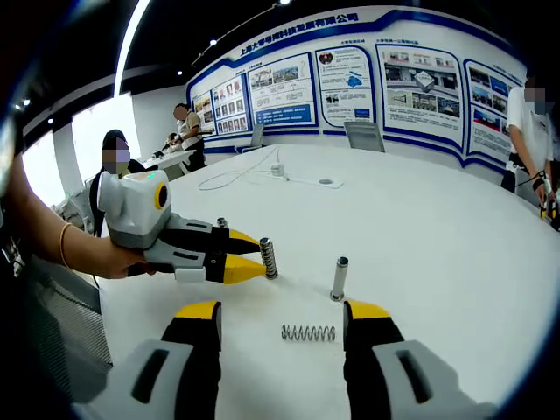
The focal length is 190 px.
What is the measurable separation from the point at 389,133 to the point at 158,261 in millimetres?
2189

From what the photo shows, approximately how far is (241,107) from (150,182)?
10.794 feet

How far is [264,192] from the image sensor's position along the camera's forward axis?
486 millimetres

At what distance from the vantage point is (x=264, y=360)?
134 mm

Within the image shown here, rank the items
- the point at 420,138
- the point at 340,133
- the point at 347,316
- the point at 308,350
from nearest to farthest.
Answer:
the point at 347,316
the point at 308,350
the point at 420,138
the point at 340,133

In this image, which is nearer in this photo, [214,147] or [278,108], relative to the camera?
[278,108]

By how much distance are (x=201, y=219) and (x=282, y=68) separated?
260.3 cm

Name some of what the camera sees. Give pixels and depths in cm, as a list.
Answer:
- loose steel spring [308, 332]: 15.7 cm
- bare upright metal pin [339, 278]: 17.0 cm

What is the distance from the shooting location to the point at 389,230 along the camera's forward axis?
0.283 m

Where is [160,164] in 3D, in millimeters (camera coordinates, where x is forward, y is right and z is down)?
(1757, -1440, -618)

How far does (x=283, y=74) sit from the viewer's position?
200.3cm

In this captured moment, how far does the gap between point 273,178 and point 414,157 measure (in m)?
1.849

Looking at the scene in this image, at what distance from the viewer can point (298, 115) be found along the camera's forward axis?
223.6cm

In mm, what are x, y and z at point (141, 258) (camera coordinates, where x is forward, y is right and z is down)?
(146, -147, 43)

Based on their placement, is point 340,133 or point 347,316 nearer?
point 347,316

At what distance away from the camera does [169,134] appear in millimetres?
3625

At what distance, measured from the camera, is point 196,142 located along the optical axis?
2296 mm

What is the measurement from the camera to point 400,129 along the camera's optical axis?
1.526 metres
